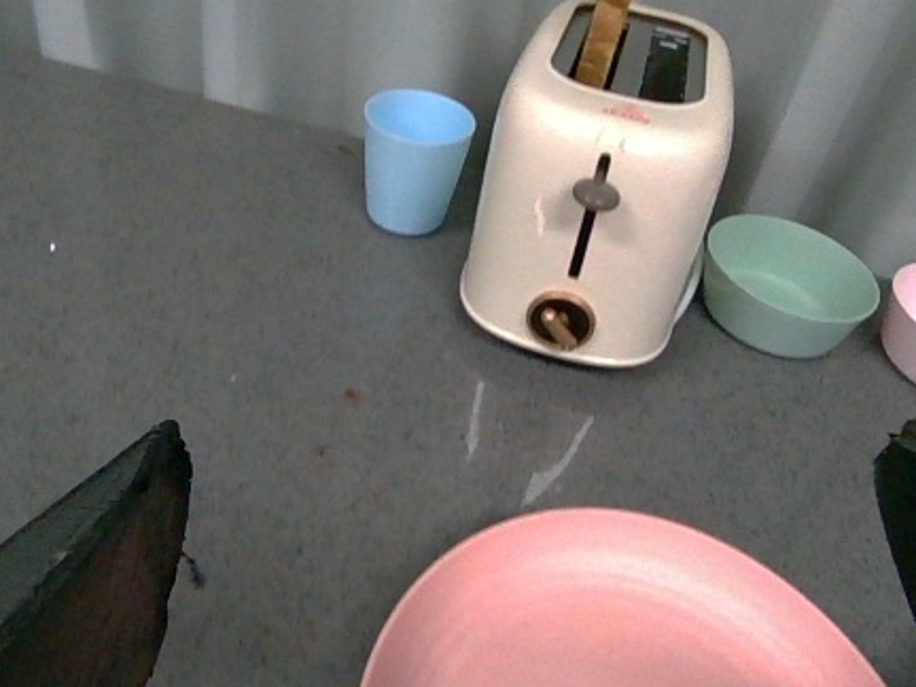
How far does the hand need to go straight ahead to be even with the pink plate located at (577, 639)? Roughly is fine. around 17 centimeters
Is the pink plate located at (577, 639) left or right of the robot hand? right
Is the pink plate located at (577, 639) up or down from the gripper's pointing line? down
